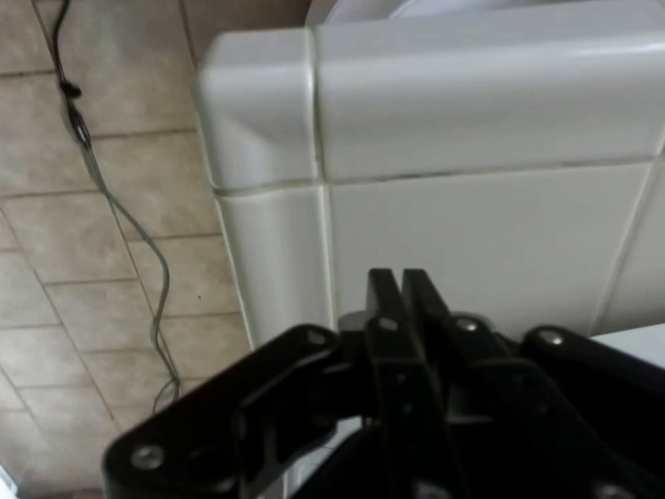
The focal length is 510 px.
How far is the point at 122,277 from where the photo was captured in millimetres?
1516

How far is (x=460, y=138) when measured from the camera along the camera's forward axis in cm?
22.7

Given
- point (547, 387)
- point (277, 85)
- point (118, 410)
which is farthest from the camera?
point (118, 410)

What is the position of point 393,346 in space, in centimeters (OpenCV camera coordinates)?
(1.4, 2.2, 11.9)

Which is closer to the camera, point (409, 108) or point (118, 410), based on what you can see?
point (409, 108)

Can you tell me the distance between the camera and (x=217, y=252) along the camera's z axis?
1465 millimetres

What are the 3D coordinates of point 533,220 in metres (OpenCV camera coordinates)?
(0.100, -0.015, 0.261)

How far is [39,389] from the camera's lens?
1.839m

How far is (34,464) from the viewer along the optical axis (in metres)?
2.140

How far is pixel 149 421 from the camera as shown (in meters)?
0.091

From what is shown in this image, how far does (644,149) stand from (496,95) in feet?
0.257

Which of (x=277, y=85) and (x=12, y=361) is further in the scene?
(x=12, y=361)

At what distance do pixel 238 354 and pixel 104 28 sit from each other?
42.69 inches

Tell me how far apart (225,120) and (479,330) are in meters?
0.141

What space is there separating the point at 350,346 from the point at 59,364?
1941 mm

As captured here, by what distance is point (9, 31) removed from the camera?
107.3cm

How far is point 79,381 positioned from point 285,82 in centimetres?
192.5

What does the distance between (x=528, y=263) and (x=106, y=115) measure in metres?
1.173

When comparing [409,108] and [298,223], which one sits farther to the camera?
[298,223]

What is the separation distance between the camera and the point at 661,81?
21.4 centimetres

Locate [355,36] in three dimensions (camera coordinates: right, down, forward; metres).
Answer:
(0.010, -0.094, 0.226)

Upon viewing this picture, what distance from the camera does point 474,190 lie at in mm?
247

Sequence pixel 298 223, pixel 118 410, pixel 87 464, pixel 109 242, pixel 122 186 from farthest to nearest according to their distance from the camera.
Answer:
pixel 87 464, pixel 118 410, pixel 109 242, pixel 122 186, pixel 298 223
